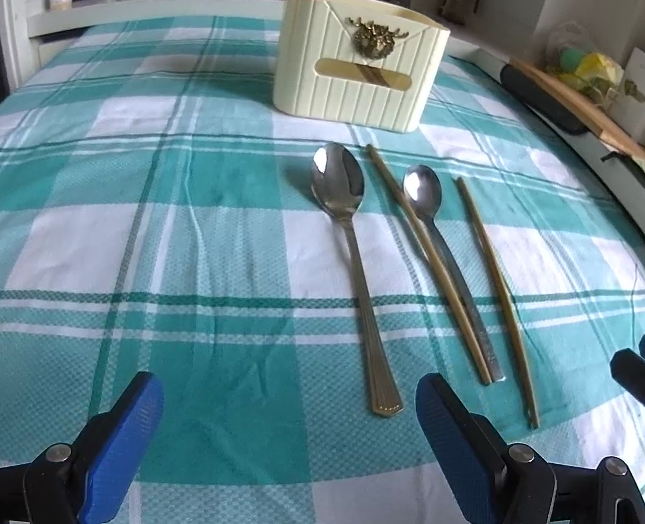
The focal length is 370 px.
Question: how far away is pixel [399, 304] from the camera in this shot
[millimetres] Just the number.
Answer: 212

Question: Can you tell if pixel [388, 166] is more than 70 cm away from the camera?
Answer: no

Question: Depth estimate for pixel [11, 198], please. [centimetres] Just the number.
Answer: 20.6

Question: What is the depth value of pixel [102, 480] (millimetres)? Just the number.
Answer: 61

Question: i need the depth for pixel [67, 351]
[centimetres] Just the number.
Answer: 14.9

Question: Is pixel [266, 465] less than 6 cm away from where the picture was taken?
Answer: no

